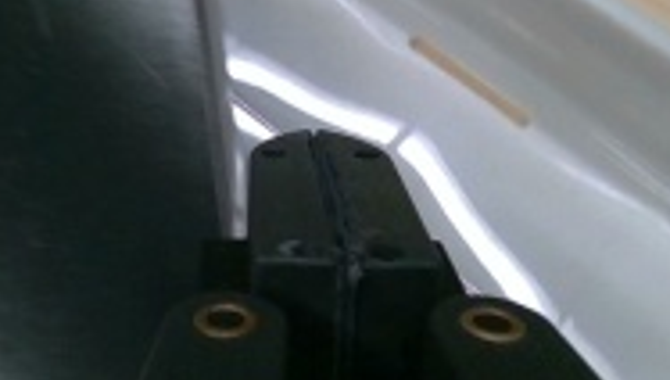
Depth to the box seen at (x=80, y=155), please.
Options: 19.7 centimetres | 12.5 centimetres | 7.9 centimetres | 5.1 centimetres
12.5 centimetres
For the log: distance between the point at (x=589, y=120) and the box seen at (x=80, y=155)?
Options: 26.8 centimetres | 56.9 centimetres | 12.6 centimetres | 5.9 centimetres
12.6 centimetres
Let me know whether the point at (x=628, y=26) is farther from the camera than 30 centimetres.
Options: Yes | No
No
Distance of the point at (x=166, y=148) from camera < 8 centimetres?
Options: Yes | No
No
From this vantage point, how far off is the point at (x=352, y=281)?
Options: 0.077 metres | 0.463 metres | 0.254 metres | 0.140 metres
0.077 metres
